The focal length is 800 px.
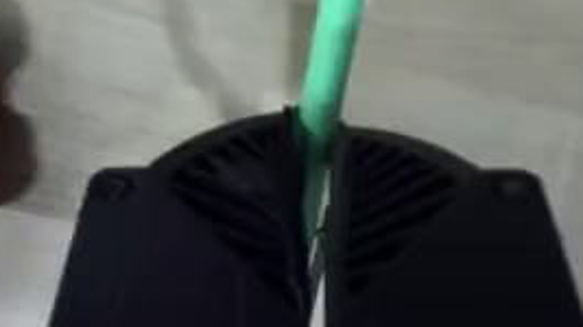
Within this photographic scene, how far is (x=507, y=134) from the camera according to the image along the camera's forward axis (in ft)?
0.98

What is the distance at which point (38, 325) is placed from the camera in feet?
1.13

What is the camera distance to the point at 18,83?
0.30 meters

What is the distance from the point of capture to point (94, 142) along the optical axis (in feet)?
1.01

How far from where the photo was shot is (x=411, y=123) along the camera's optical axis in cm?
29.9

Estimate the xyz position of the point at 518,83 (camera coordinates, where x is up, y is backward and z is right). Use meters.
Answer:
(0.029, -0.290, 0.083)

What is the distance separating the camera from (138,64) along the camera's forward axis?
0.29 m

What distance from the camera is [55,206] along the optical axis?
322 mm

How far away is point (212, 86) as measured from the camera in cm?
29.7

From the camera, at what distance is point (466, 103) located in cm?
29.4

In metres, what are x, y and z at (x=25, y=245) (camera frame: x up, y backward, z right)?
(-0.032, -0.330, -0.107)
